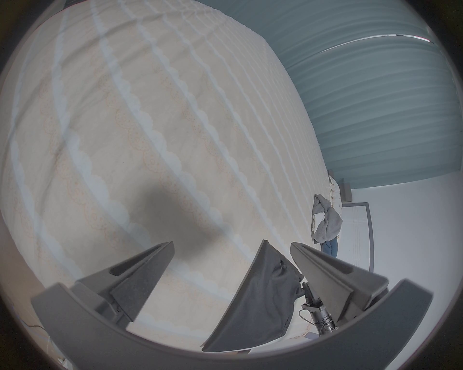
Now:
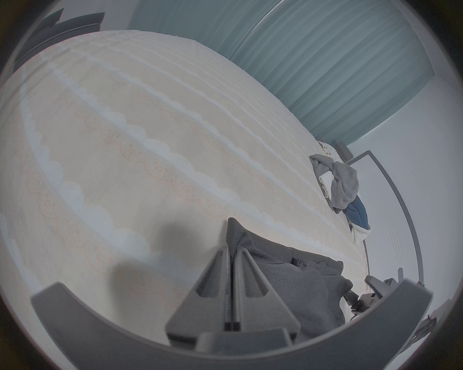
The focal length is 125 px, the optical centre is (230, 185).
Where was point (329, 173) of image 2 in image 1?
[322, 214]
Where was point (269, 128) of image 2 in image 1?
[298, 170]
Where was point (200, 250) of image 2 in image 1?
[255, 245]
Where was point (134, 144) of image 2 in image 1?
[242, 188]
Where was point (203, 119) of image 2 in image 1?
[269, 168]
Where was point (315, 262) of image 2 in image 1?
[289, 266]
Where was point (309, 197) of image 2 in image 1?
[301, 228]
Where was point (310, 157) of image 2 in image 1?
[315, 195]
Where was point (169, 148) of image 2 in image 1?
[255, 192]
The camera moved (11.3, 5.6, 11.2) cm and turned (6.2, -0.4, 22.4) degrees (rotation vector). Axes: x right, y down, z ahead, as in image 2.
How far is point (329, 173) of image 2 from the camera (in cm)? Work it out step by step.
Match in image 1: (322, 214)
Lens distortion: too large to triangulate
Depth ≈ 36.4 cm
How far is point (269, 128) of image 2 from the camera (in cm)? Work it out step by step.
Match in image 1: (298, 170)
Lens distortion: too large to triangulate
Depth ≈ 30.7 cm
